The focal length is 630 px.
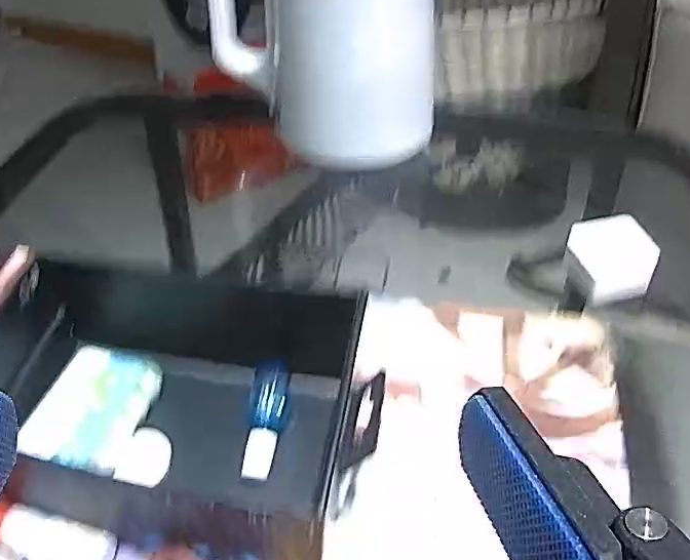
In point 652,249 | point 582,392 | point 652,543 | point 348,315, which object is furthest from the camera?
point 652,249

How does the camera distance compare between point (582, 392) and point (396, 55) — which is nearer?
point (582, 392)

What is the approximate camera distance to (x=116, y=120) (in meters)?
0.60

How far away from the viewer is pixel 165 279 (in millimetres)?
304

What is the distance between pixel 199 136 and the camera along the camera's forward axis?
56.6 cm

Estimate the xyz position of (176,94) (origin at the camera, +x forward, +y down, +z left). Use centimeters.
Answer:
(64.1, -19.9, 17.9)

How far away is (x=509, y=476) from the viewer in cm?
9.8

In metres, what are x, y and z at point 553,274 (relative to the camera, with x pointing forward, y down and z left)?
(0.418, -0.002, -0.144)

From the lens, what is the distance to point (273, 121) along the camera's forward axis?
554 millimetres

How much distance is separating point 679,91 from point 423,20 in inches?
19.45

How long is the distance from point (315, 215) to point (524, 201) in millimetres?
166

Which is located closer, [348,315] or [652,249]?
[348,315]

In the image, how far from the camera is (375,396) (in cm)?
26.4

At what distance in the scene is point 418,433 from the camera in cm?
31.8

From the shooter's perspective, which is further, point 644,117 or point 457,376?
point 644,117

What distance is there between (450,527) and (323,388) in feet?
0.34

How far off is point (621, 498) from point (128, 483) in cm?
23.3

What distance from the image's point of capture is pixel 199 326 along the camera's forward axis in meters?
0.32

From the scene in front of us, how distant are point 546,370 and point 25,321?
11.35 inches

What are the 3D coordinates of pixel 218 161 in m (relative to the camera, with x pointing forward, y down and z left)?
(0.533, -0.103, 0.109)

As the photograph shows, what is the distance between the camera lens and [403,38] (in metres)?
0.47

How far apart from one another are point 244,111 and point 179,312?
340mm

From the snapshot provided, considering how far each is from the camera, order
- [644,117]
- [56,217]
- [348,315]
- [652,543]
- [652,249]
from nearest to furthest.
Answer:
[652,543]
[348,315]
[652,249]
[56,217]
[644,117]
